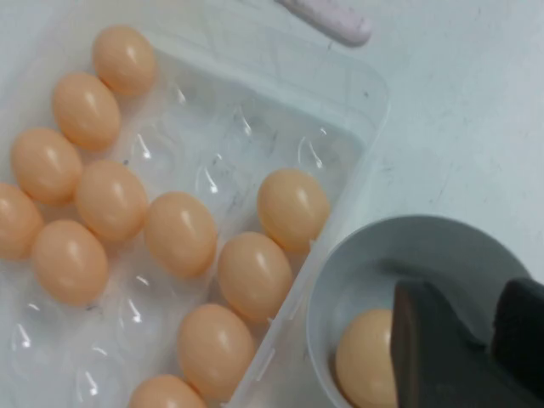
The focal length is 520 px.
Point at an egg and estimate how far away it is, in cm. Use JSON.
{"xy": [216, 346], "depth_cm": 27.9}
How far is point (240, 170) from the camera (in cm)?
36.9
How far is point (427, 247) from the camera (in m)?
0.29
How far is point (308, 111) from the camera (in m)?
0.38
